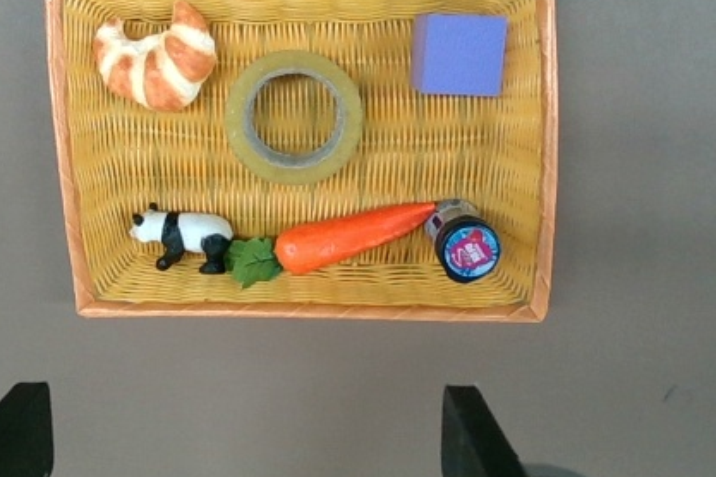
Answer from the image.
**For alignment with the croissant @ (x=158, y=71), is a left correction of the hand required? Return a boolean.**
true

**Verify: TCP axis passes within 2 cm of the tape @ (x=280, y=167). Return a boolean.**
false

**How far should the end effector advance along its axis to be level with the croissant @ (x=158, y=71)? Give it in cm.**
38.7 cm.

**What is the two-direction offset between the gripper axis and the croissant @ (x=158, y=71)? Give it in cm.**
9.6 cm left and 11.2 cm up.

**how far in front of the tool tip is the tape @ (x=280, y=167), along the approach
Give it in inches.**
15.5 in.

